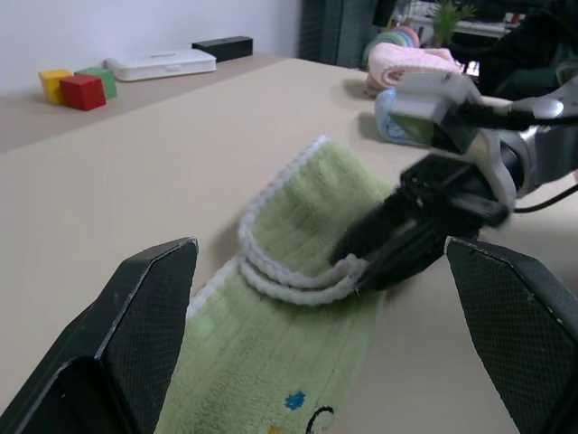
What distance is point (328, 344) from the camera at? Reply in plain English.

Roughly 209 mm from the viewpoint.

What distance is point (563, 90) from the camera at? Reply in plain English.

Roughly 232 mm from the viewpoint.

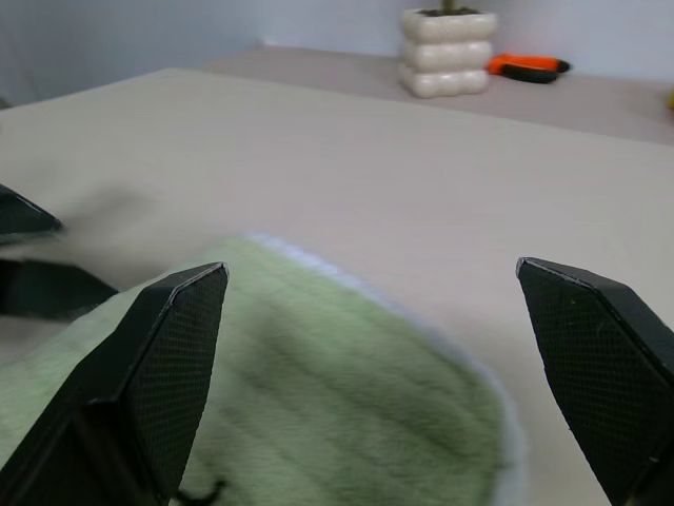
What distance is point (514, 447) from the camera at? Reply in plain English.

Roughly 121 mm from the viewpoint.

What distance is point (373, 385) from the camera at? Reply in plain English.

Roughly 144 mm from the viewpoint.

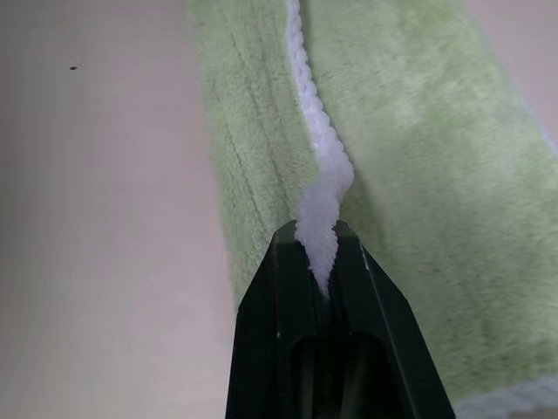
What distance is point (505, 377) from the camera at? Reply in plain English.

Roughly 85 mm from the viewpoint.

What distance is point (279, 169) from the camera at? Reply in plain English.

Roughly 116 mm from the viewpoint.

